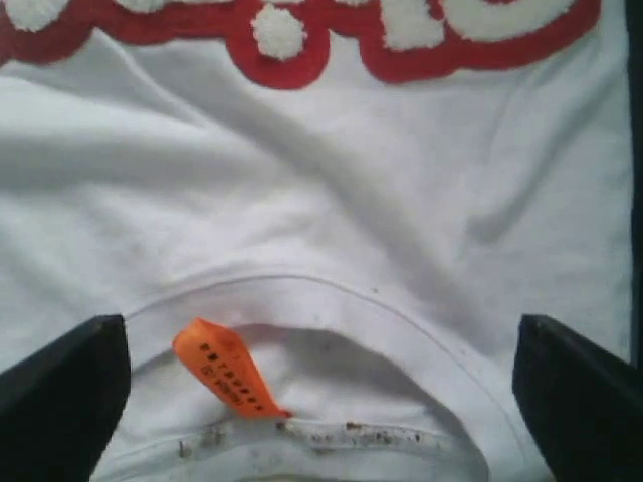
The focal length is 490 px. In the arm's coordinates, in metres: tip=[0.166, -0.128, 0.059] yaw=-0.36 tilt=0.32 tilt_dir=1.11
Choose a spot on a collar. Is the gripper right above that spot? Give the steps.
Collar: pixel (302, 291)
Going straight down, the gripper lands at: (318, 299)
Offset right in the picture ≈ -0.006 m
Offset up in the picture ≈ 0.003 m
Picture right, in the arm's axes = (cos(yaw), sin(yaw)) = (cos(-0.36), sin(-0.36)) = (0.936, -0.352)
Picture up, in the arm's axes = (-sin(yaw), cos(yaw)) = (0.352, 0.936)
Move = offset right × picture right + offset up × picture up = -0.006 × (0.936, -0.352) + 0.003 × (0.352, 0.936) = (-0.005, 0.005) m
Target = tip + move = (0.166, -0.128) + (-0.005, 0.005) = (0.161, -0.123) m
Distance to move = √((-0.005)² + 0.005²) = 0.007 m
Lined up (within 0.02 m)? 0.007 < 0.02, so yes
